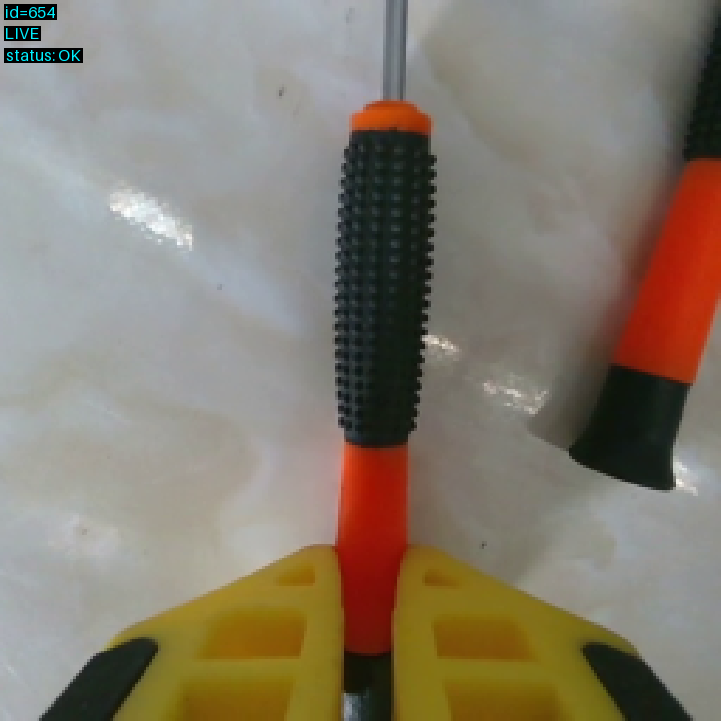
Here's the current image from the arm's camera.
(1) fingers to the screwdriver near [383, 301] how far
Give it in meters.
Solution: The screwdriver near [383, 301] lies roughly 0.047 meters from the fingertips.
